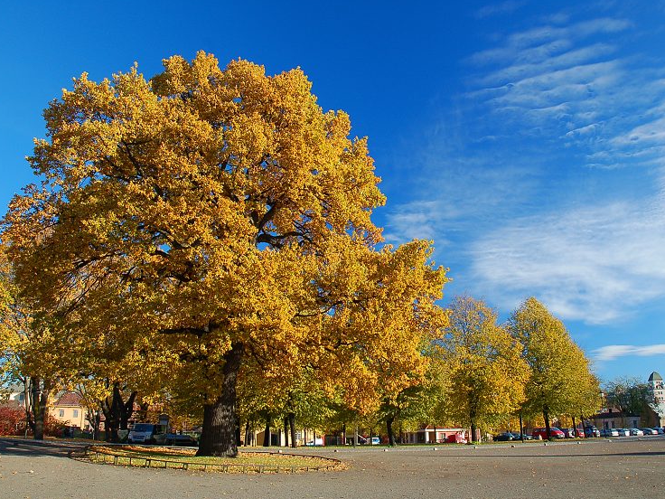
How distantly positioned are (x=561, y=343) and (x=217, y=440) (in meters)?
42.3

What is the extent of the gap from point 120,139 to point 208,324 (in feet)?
23.0

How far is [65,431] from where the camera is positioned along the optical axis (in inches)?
2248

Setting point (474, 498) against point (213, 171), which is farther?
point (213, 171)

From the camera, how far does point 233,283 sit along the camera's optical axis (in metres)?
15.3

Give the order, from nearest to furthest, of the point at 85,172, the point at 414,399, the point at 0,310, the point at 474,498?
the point at 474,498 → the point at 85,172 → the point at 0,310 → the point at 414,399

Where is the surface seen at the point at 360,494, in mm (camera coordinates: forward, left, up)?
(11723, -647, -5510)

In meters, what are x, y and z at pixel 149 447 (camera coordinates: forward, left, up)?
(28.35, 9.76, -10.61)

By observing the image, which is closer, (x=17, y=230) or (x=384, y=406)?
(x=17, y=230)

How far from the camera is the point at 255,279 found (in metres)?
15.4

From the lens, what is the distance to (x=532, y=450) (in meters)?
31.9

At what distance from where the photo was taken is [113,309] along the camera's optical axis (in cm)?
1804

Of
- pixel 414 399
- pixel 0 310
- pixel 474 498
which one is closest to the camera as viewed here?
pixel 474 498

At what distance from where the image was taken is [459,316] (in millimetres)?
50361

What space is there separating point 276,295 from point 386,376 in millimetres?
6945

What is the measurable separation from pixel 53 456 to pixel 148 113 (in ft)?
45.5

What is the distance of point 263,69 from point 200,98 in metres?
2.71

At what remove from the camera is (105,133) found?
17553mm

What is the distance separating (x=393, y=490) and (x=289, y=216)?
12.1 m

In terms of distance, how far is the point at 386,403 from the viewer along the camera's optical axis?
145 ft

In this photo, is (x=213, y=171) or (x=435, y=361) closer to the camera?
(x=213, y=171)

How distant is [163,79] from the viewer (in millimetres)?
21656

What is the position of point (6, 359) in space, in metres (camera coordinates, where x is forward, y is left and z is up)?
(36.56, 22.11, -7.47)
